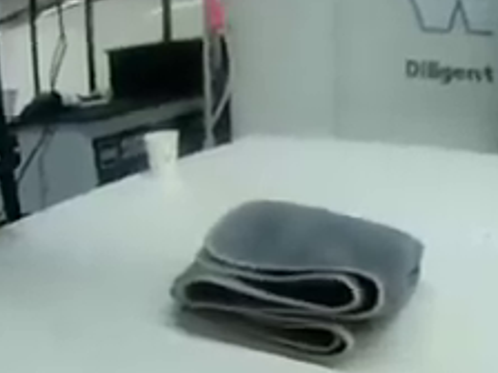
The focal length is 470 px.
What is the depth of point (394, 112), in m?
2.752
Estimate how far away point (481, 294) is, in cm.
44.6
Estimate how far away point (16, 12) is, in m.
4.162
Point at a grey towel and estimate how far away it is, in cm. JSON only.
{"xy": [296, 276], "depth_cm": 36.3}
